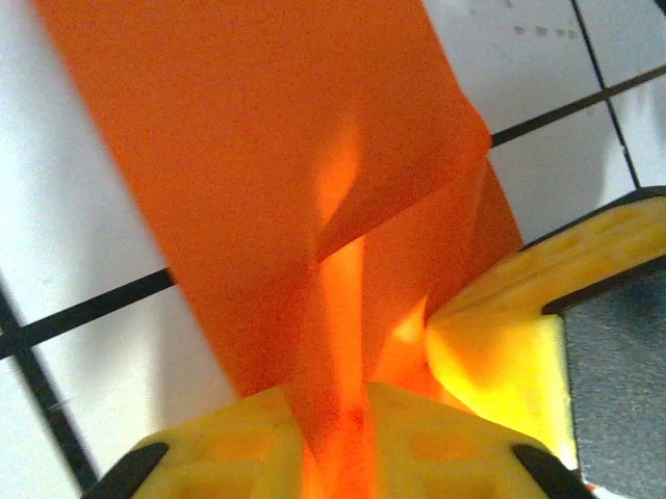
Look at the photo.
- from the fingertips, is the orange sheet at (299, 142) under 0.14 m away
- yes
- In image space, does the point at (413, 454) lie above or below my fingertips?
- below
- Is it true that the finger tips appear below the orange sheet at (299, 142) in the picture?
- yes
